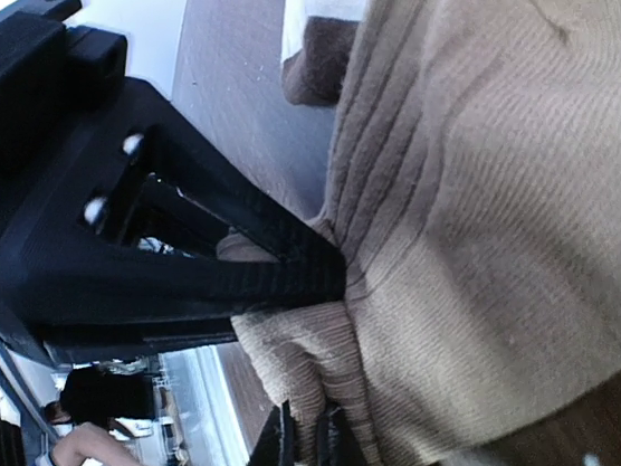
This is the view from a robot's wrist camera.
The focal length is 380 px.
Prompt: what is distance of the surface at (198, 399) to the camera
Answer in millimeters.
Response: About 345 mm.

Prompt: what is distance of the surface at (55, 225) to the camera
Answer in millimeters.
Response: About 60 mm.

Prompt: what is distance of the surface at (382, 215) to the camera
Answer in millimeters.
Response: About 87 mm.

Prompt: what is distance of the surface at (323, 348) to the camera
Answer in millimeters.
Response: About 90 mm.

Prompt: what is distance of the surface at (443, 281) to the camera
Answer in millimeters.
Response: About 71 mm.

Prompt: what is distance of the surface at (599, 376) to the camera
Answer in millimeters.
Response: About 42 mm.

